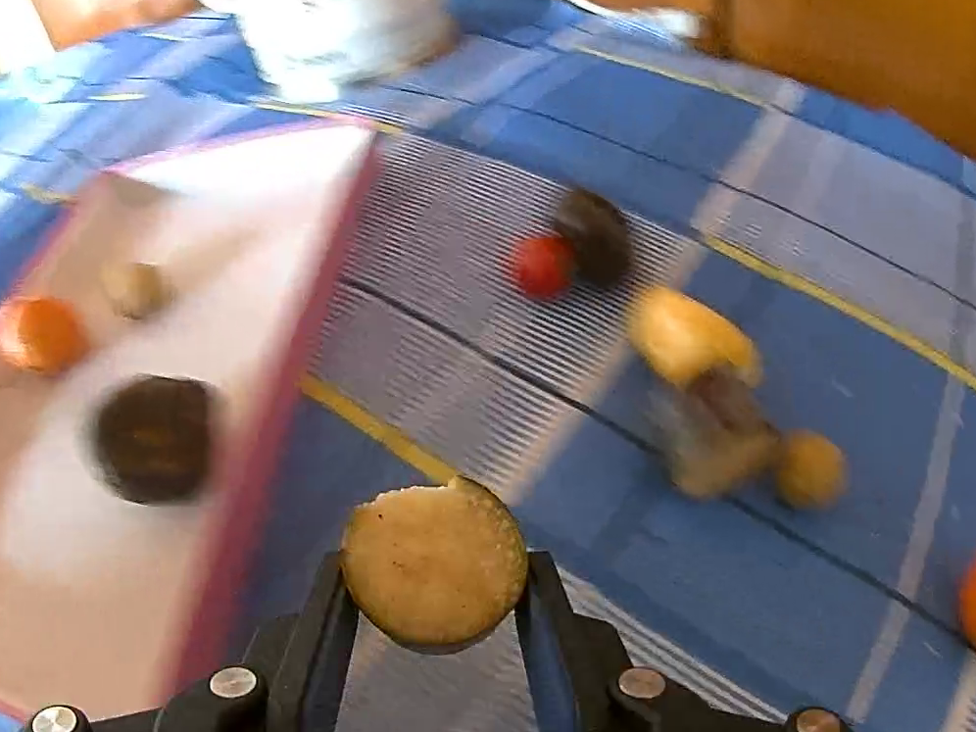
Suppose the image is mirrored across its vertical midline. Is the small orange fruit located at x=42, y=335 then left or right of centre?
Right

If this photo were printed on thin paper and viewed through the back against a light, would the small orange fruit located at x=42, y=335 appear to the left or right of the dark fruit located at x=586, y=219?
Right

